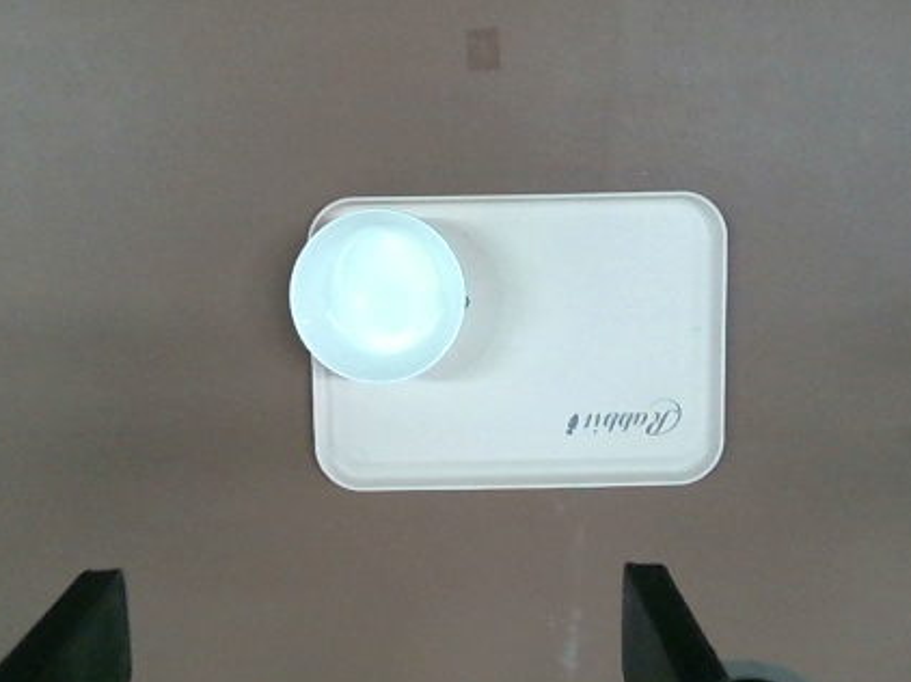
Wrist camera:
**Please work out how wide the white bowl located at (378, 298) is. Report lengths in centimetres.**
11.9cm

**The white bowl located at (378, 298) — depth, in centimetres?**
60.1cm

